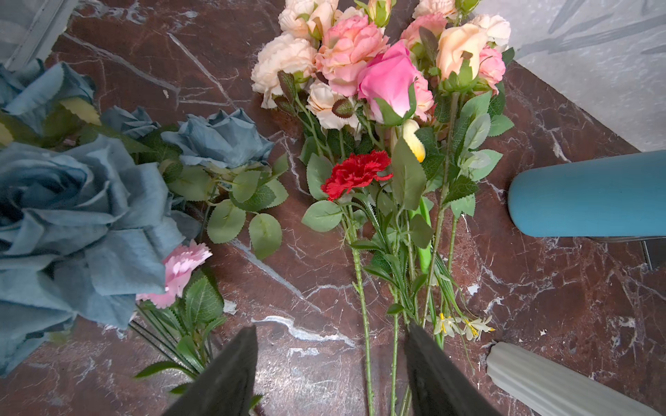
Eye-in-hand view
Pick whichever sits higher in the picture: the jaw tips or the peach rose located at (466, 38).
the peach rose located at (466, 38)
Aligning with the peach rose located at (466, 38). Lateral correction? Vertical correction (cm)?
right 13.2; up 12.3
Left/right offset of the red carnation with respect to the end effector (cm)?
right 2.1
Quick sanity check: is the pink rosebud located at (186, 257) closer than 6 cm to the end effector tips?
no
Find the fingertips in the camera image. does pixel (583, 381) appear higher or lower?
lower
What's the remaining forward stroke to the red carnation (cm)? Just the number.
13.9
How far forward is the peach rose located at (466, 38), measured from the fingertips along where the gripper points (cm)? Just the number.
21.1
